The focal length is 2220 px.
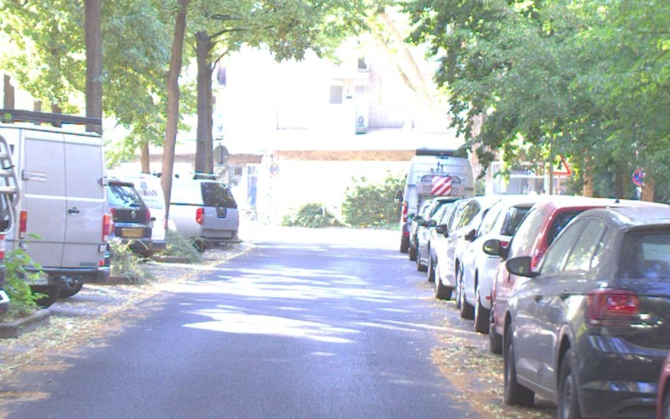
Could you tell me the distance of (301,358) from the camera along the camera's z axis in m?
19.6

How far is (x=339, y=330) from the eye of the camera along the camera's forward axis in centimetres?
2338

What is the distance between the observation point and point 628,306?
12.7 m

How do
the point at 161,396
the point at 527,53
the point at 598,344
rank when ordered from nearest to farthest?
the point at 598,344 < the point at 161,396 < the point at 527,53

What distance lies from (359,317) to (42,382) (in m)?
9.14

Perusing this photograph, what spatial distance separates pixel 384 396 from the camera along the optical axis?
53.0 ft

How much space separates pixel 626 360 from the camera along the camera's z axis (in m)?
12.7

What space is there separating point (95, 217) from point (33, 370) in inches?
300

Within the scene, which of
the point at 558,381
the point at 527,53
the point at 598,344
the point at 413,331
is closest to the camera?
the point at 598,344

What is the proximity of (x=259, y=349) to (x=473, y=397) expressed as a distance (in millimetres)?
4648

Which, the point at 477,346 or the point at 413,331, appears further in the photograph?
the point at 413,331

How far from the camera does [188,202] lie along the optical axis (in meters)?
46.7

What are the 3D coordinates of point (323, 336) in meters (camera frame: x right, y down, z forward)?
(-0.11, 1.27, 22.29)

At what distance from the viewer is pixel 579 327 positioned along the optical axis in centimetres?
1298

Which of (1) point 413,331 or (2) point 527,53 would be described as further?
(2) point 527,53

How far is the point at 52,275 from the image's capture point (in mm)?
24917

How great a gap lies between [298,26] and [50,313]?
3601cm

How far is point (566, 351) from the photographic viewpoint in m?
13.6

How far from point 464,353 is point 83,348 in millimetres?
3531

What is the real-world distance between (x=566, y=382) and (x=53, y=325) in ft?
33.4

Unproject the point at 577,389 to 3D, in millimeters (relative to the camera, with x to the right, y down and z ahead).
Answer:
(1453, 1074, 13412)

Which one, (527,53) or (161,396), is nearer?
(161,396)

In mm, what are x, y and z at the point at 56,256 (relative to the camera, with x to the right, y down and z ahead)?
(-3159, 530, 25081)
